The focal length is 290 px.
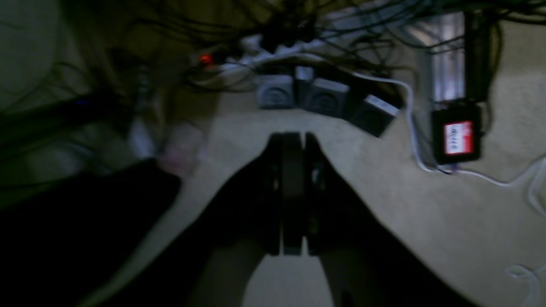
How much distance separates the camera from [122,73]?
795 mm

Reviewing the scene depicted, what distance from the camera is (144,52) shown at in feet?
2.484

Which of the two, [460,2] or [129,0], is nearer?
[460,2]

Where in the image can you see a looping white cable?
[540,171]

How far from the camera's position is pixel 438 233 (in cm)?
73.7

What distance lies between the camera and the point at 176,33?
0.717m

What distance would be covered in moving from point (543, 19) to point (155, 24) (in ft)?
2.803

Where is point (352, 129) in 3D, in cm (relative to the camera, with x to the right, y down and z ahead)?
(19.9, -5.8, 70.5)

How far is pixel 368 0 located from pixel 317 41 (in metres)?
0.136

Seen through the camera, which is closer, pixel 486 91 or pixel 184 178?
pixel 486 91

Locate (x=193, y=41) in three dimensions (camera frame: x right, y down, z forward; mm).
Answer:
(-189, -268, 714)

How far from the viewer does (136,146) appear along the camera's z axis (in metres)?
0.741

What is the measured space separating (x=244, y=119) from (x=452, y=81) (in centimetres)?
48.6

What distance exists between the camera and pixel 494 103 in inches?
24.40

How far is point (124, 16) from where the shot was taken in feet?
2.406

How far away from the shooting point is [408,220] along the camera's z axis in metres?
0.744

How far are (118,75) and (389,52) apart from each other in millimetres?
693
